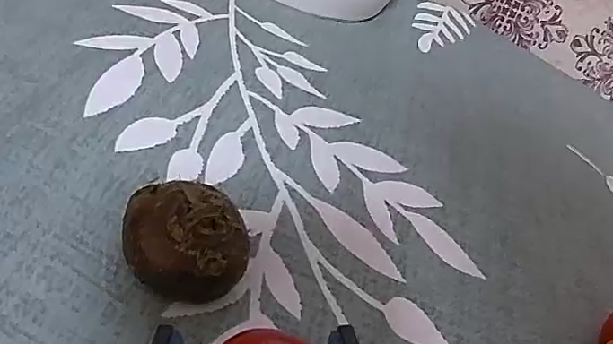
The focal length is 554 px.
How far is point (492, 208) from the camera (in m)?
0.26
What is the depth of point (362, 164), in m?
0.25
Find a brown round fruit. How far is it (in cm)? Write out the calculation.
Pixel: (185, 244)
Edges: (121, 242), (250, 242)
Apparent size = 250 − 121 = 129 px
Actual size ≈ 3.9 cm
Depth = focal length × actual size / apparent size = 554 × 3.9 / 129 = 16.7 cm
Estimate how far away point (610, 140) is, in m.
0.40
